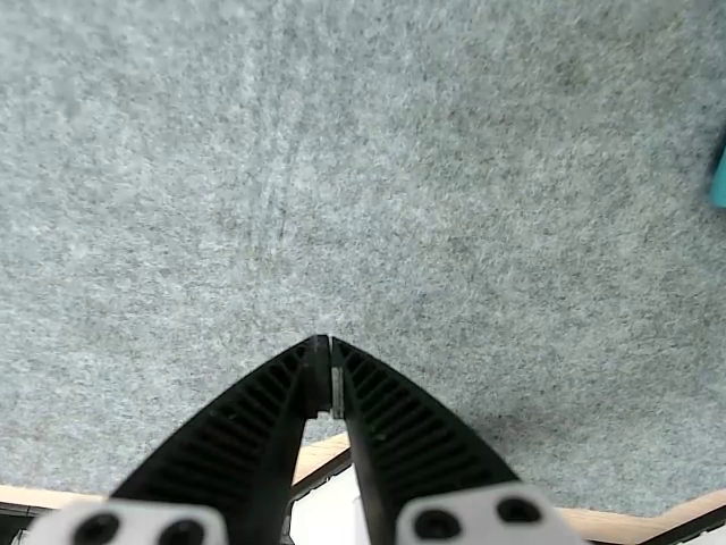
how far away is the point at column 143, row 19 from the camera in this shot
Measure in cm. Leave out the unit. 16.0
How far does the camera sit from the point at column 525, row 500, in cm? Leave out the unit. 7.4
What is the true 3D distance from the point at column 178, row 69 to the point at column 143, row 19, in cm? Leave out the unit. 1.7
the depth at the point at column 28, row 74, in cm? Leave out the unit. 16.8
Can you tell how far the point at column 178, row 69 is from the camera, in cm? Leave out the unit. 16.8
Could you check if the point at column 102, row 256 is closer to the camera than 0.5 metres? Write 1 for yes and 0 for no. 1
